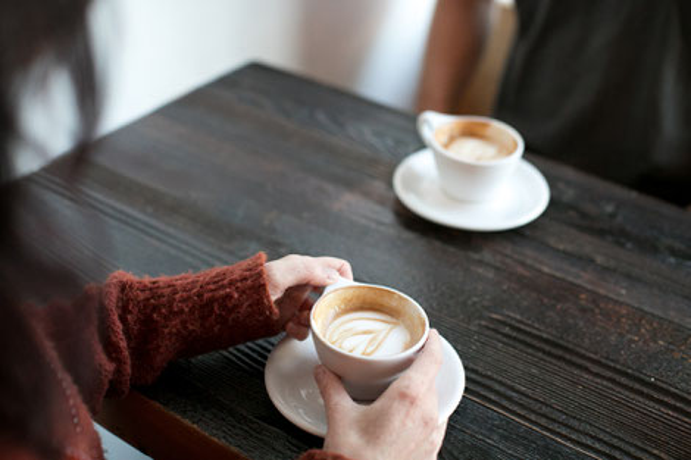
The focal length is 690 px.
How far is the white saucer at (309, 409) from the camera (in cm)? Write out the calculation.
Edge pixels: (264, 382), (465, 383)
True size ≈ 20.2 cm
Size in pixels = √((465 - 264)² + (383 - 382)²) = 201 px
Depth = focal length × true size / size in pixels = 690 × 20.2 / 201 = 69.3 cm
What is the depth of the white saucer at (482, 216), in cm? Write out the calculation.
Edge pixels: (391, 183), (549, 201)
True size ≈ 23.9 cm
Size in pixels = √((549 - 391)² + (201 - 183)²) = 159 px
Depth = focal length × true size / size in pixels = 690 × 23.9 / 159 = 103.7 cm
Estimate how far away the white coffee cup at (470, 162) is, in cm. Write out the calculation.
Edge pixels: (423, 141), (524, 142)
True size ≈ 15.2 cm
Size in pixels = √((524 - 423)² + (142 - 141)²) = 101 px
Depth = focal length × true size / size in pixels = 690 × 15.2 / 101 = 103.8 cm
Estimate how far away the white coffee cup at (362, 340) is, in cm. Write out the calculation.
Edge pixels: (325, 288), (405, 370)
True size ≈ 11.1 cm
Size in pixels = √((405 - 325)² + (370 - 288)²) = 115 px
Depth = focal length × true size / size in pixels = 690 × 11.1 / 115 = 66.6 cm
